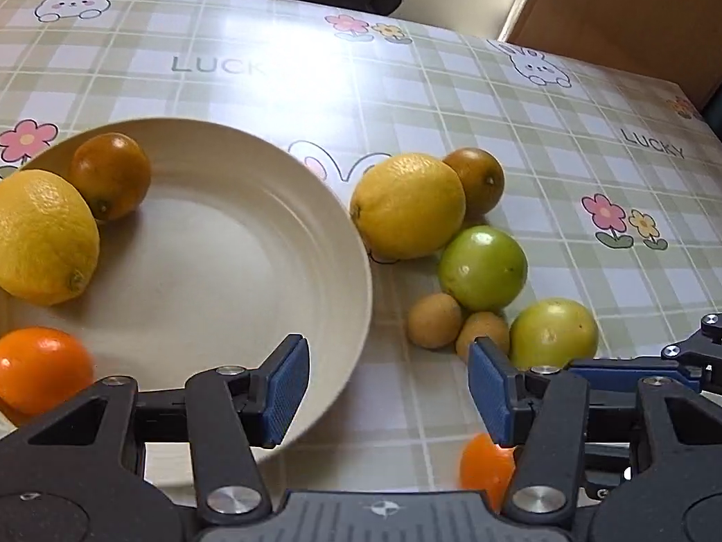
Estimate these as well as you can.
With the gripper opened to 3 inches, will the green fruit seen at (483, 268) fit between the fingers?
Yep
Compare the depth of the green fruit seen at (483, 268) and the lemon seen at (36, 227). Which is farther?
The green fruit
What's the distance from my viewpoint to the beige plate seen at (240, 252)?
Approximately 0.252 metres
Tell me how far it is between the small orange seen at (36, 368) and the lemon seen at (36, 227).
Approximately 0.055 metres
